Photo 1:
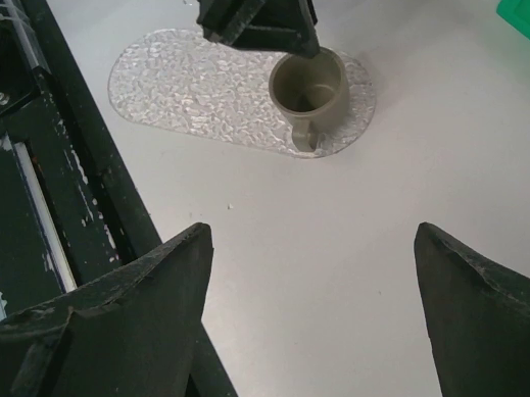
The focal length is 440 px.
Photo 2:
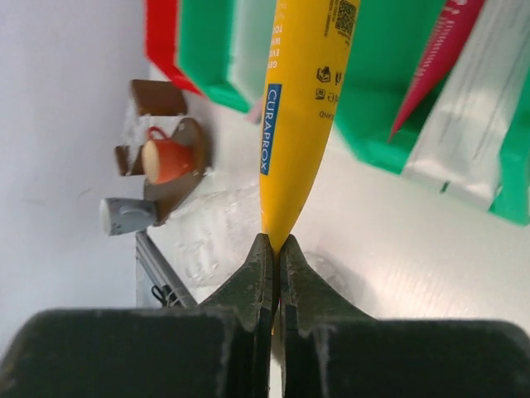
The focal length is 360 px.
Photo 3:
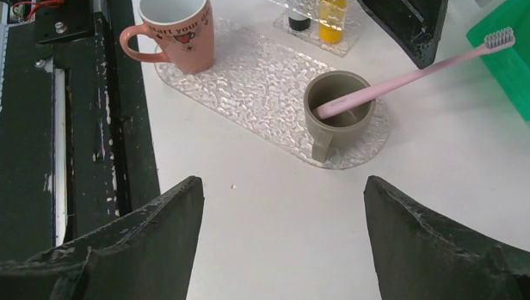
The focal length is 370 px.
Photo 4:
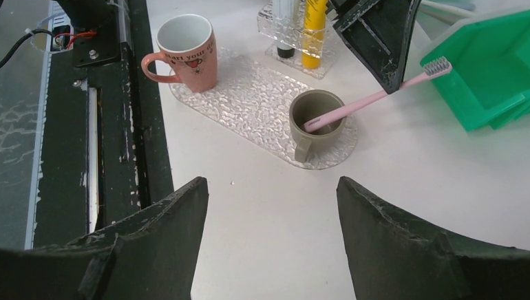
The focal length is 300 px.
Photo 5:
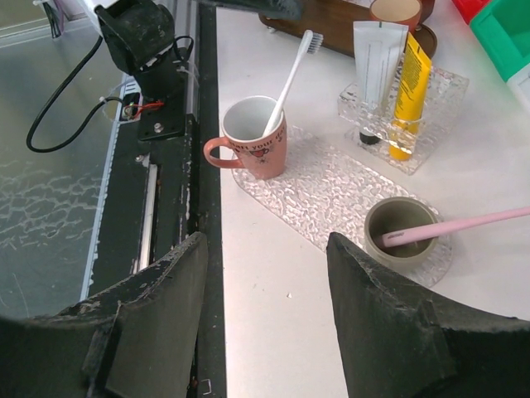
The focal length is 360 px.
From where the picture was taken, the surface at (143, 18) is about 449 millimeters away.
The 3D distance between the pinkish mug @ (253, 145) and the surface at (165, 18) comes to 234 millimeters.
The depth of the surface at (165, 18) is 465 millimeters.
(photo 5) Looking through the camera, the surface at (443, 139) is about 435 millimeters away.
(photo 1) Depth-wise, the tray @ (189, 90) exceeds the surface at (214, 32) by 177 millimeters.
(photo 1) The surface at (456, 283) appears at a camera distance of 102 millimeters.
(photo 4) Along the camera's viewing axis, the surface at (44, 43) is 495 millimeters out.
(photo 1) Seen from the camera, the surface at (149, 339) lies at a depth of 97 millimeters.
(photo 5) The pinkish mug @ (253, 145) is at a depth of 373 millimeters.
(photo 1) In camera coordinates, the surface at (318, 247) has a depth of 372 millimeters.
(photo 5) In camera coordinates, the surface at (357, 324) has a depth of 99 millimeters.
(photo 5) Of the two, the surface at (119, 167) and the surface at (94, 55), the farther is the surface at (94, 55).
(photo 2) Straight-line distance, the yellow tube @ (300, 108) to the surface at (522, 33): 112 millimeters.
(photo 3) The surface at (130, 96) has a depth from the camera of 438 millimeters.
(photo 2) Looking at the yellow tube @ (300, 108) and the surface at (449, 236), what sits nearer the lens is the yellow tube @ (300, 108).
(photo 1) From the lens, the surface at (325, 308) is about 354 millimeters away.
